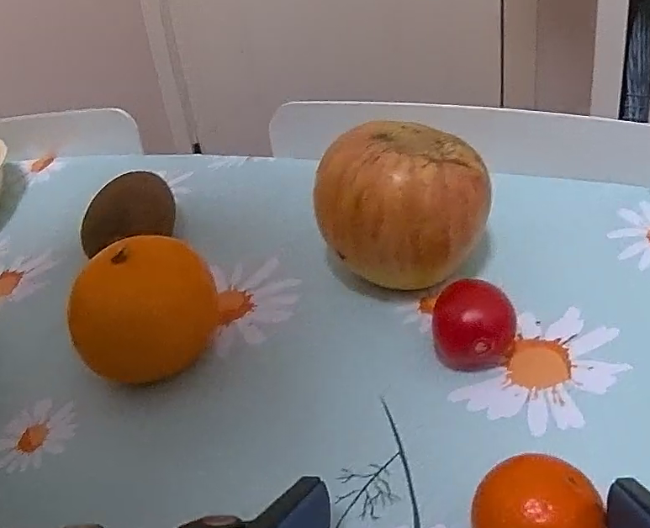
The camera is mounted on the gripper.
Input: Judging by depth only, is the large striped yellow-red apple located at (403,203) nearer to the viewer than the kiwi located at (128,212)?
Output: Yes.
Input: Which is closer to the camera if you compare the small red fruit located at (473,324) and the small tangerine located at (537,520)?
Output: The small tangerine.
Input: Tell me the distance from the camera to the big orange located at (144,308). Answer in millimetres. A rough figure will do. Spell it out.
Output: Two hundred sixteen millimetres.
Input: Camera distance of point (417,176)? Answer in millimetres. A rough figure will do. Spell it out.
Output: Two hundred twenty-two millimetres.
Input: How far is the big orange located at (144,308) to the kiwi located at (128,212)? Answer in millimetres. A rough figure will do. Spell it out.
Output: Ninety-four millimetres.
Input: which is deeper point (420,289) or point (645,46)
Output: Point (645,46).
Input: how much deeper in the frame is point (163,66) than point (509,426)
Answer in millimetres. A rough figure will do. Spell it out.
Output: One thousand two hundred forty-four millimetres.
